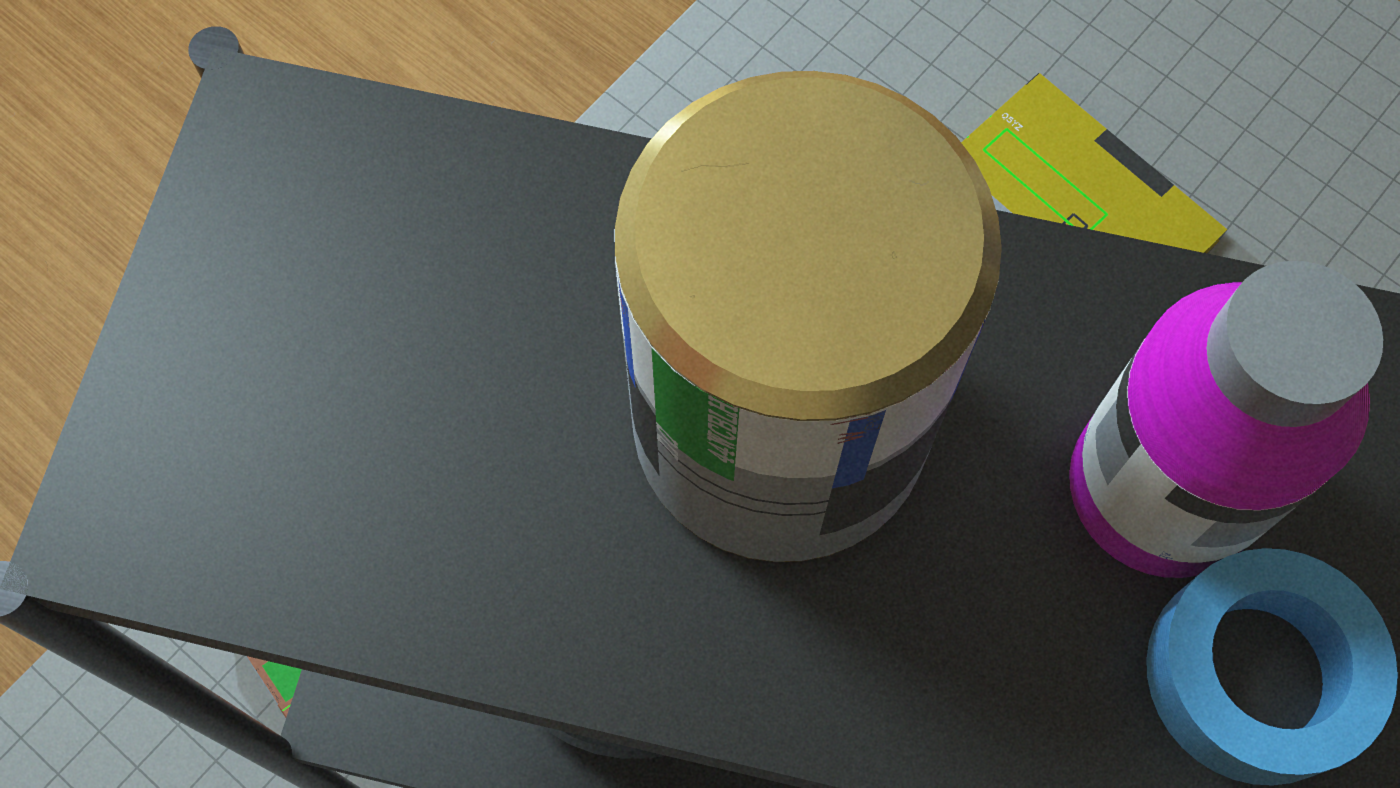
Which is nearer in depth, the can seen at (798, 306) or the spot at pixel (906, 475)? Closer: the can seen at (798, 306)
is the spot at pixel (1078, 209) closer than 2000 mm to the camera
(yes/no) Yes.
Distance of the bottle seen at (1227, 418) from camera < 800 mm? (yes/no) Yes.
Which of the two, the spot at pixel (261, 500) or the spot at pixel (759, 167), is further from the camera? The spot at pixel (261, 500).
camera to the spot at pixel (1110, 176) distance pls
Give it in mm. Roughly is fine. I'd estimate 1052 mm.
Estimate depth: the spot at pixel (612, 207). Give it in mm. Roughly is fine. It's roughly 429 mm from the lens.
